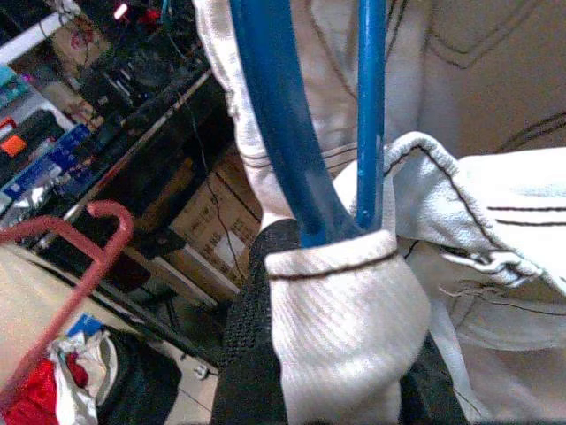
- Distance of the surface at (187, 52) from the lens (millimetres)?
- It's roughly 891 mm from the lens.
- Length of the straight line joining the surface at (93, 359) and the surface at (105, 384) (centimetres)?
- Approximately 10.8 cm.
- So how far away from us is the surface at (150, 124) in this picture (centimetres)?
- Roughly 73.5 cm from the viewpoint.
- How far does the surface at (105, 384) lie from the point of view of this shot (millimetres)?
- Its depth is about 1046 mm.
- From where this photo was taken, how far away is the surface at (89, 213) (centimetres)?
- Approximately 65.0 cm.
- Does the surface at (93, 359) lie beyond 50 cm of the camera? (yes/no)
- yes
